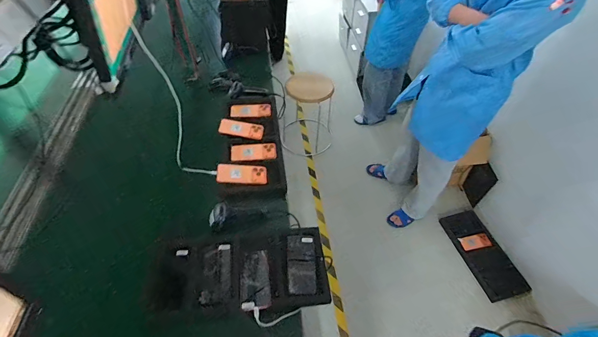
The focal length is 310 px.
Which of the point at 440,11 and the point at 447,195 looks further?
the point at 447,195

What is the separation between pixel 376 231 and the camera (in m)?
1.708

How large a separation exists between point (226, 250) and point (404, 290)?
101.4cm

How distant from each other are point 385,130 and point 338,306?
132.0cm

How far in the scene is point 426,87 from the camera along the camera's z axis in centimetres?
126.9

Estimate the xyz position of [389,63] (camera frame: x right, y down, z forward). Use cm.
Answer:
(59.0, -68.3, 204.0)

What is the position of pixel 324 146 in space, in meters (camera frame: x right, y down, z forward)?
(0.182, -0.153, 2.207)

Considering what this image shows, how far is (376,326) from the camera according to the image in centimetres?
141.9

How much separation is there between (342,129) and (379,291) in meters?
1.144

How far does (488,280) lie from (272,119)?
123.8 centimetres

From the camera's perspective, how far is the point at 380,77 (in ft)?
6.945

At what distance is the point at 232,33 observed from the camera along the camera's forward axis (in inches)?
63.79

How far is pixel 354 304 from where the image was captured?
147.7 centimetres

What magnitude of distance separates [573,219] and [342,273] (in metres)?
1.251

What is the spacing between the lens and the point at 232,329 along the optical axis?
0.738m

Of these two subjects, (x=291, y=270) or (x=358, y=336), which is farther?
(x=358, y=336)

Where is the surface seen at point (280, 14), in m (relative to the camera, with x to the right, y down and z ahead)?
(-0.146, -1.247, 2.530)

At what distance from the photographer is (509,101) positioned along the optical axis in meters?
1.858

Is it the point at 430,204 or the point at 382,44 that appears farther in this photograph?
the point at 382,44

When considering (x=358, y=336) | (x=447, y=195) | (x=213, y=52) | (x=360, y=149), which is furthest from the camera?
(x=360, y=149)

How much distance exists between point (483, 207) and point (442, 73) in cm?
88.8

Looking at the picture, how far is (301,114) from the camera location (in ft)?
7.985

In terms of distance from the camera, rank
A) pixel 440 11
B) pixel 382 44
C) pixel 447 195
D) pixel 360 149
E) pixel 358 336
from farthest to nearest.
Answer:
pixel 360 149 → pixel 382 44 → pixel 447 195 → pixel 358 336 → pixel 440 11
